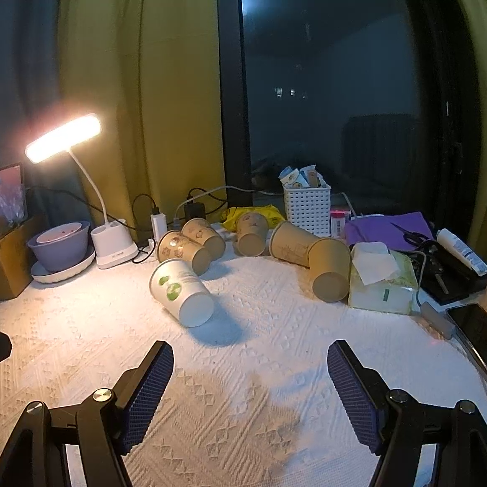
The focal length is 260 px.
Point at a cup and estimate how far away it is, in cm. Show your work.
Location: (175, 286)
Edge pixels: (164, 305), (200, 280)
Size in pixels = sqrt((200 - 164)^2 + (305 - 280)^2) = 44 px
Physical size: about 5.6 cm
Depth = focal length * physical size / size in pixels = 260 * 5.6 / 44 = 33.1 cm
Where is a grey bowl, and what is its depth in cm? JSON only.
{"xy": [61, 254], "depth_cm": 44.0}
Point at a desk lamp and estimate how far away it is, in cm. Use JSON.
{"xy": [115, 247], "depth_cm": 53.7}
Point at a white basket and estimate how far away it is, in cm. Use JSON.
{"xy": [308, 205], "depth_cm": 53.2}
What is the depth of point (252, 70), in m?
0.50
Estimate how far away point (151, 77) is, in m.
0.40
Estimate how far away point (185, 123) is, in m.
0.48
